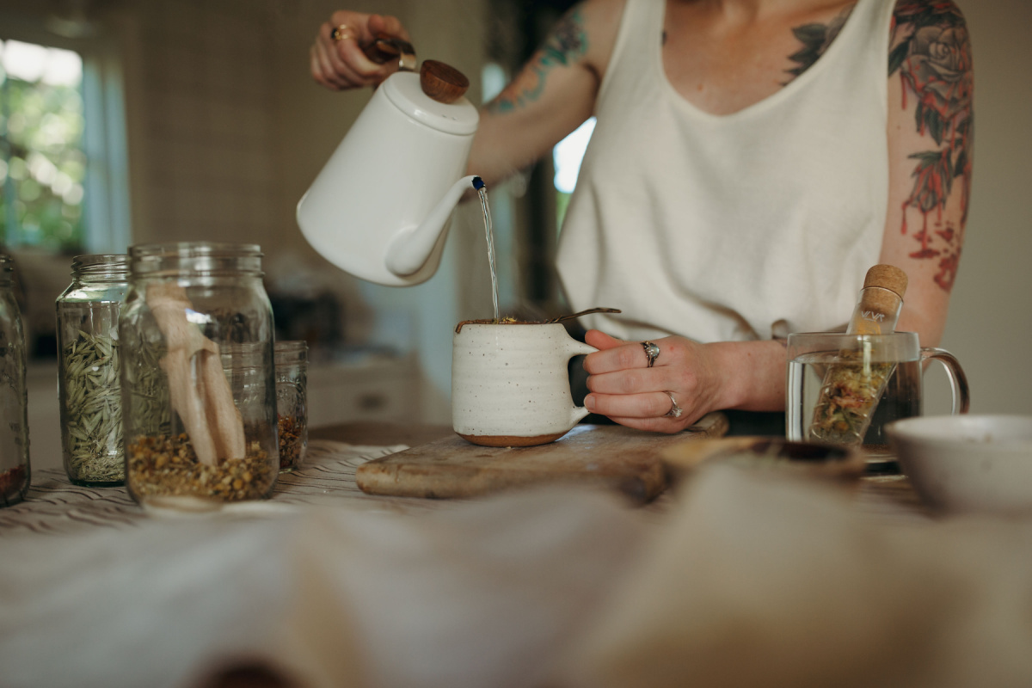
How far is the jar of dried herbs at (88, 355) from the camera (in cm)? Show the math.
Opposite edges: (94, 255), (86, 485)
Real size ≈ 20.8 cm
Size in pixels = √((94 − 86)² + (485 − 255)²) = 230 px
Focal length ≈ 700 px
Distance from the camera = focal length × real size ÷ size in pixels = 700 × 20.8 ÷ 230 = 63.3 cm
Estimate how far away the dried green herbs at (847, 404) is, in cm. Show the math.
Opposite edges: (863, 353), (830, 442)
Real size ≈ 8.4 cm
Size in pixels = √((863 − 830)² + (442 − 353)²) = 95 px
Distance from the camera = focal length × real size ÷ size in pixels = 700 × 8.4 ÷ 95 = 61.9 cm
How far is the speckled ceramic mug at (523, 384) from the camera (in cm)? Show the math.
Opposite edges: (453, 350), (597, 350)
Real size ≈ 14.1 cm
Size in pixels = 597 − 453 = 144 px
Distance from the camera = focal length × real size ÷ size in pixels = 700 × 14.1 ÷ 144 = 68.5 cm
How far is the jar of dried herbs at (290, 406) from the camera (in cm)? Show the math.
Opposite edges: (290, 341), (290, 470)
Real size ≈ 13.2 cm
Size in pixels = 470 − 341 = 129 px
Distance from the camera = focal length × real size ÷ size in pixels = 700 × 13.2 ÷ 129 = 71.6 cm
